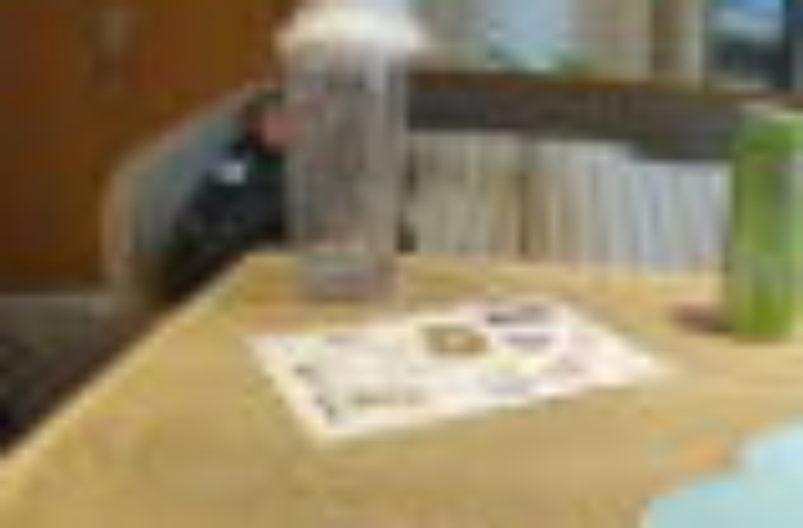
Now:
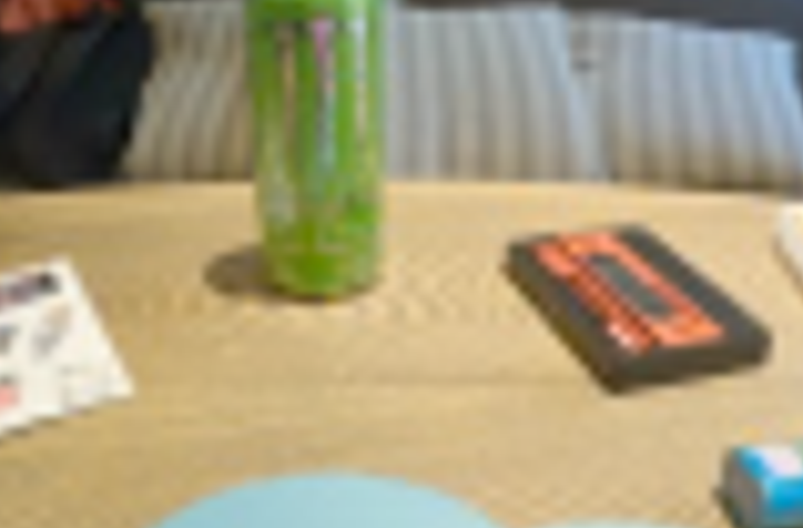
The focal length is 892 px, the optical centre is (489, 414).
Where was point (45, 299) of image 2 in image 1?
[556, 320]
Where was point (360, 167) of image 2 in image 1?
[796, 256]
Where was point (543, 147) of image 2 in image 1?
hidden
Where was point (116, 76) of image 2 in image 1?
hidden
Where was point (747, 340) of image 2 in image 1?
out of view
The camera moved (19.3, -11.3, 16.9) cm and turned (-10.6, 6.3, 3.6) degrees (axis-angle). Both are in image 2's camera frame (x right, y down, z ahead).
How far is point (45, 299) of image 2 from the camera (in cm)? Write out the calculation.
Same point in image 1: (556, 320)
Lens distortion: too large to triangulate
Depth by eye ≈ 40.3 cm
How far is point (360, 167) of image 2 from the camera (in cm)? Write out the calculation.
Same point in image 1: (796, 256)
Lens distortion: too large to triangulate
Depth by eye ≈ 38.1 cm
